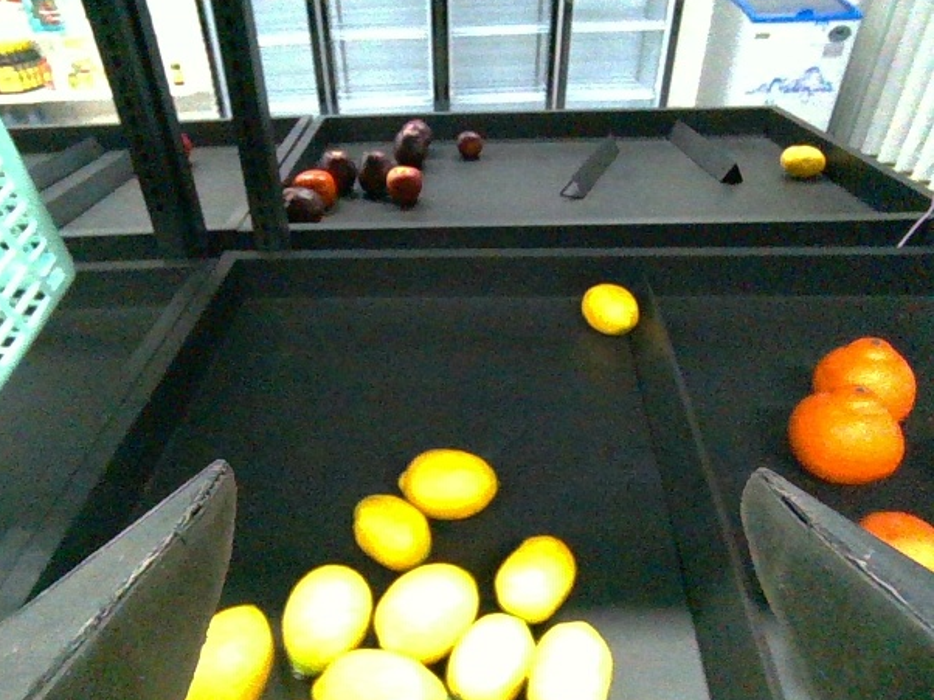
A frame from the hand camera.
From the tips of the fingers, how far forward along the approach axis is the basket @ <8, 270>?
11.2 inches.

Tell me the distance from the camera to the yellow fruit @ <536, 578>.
19.9 inches.

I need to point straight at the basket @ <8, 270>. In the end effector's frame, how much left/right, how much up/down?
11.1 inches to the left, 3.2 inches down.

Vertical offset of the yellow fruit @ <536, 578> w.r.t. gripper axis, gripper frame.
13.6 inches down.

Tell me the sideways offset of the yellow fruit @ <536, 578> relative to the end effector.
2.8 inches to the right.

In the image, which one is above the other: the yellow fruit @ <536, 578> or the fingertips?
The fingertips.

